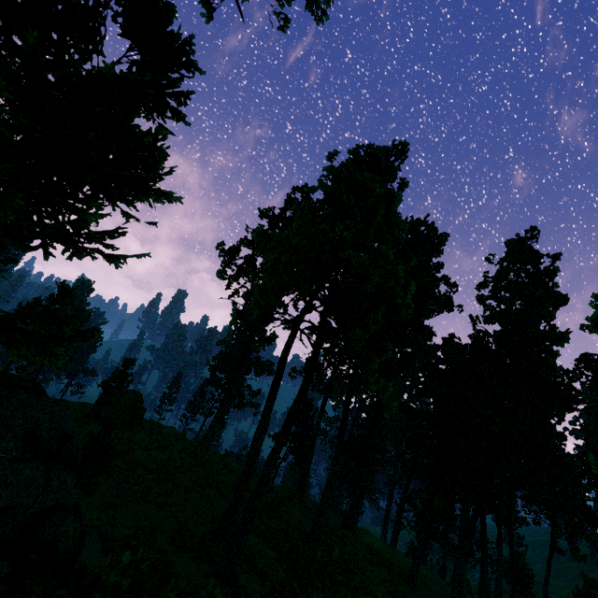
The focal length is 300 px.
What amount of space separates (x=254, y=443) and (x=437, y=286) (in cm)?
3538

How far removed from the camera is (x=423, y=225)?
46344mm

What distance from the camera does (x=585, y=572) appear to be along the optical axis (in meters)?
76.1

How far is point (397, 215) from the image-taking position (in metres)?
21.6

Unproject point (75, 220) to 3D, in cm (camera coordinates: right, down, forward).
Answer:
(-598, -211, 799)

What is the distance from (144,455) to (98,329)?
15.9 m

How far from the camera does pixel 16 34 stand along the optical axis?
679 centimetres

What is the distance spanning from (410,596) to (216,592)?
21.4 metres

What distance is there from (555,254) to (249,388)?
198 ft

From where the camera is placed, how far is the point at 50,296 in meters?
30.2

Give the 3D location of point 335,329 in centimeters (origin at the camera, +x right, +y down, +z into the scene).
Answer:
(212, 174, 1714)

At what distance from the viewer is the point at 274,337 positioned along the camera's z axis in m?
22.6

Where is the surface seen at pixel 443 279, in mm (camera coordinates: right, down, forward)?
(19644, -2607, 40688)

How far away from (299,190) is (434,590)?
42785 mm

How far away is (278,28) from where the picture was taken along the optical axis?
25.6m

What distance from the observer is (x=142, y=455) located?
2031 cm

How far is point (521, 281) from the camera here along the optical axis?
125 feet
